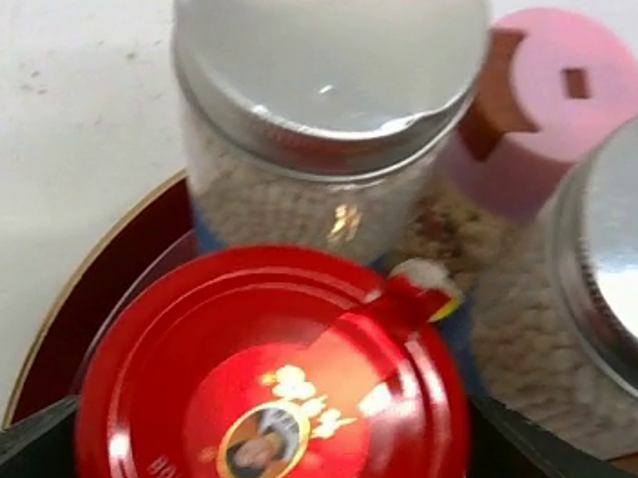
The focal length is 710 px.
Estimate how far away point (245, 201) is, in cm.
14.7
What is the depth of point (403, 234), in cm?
18.4
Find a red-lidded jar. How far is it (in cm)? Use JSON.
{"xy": [270, 433], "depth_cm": 11.6}
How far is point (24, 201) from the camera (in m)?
0.272
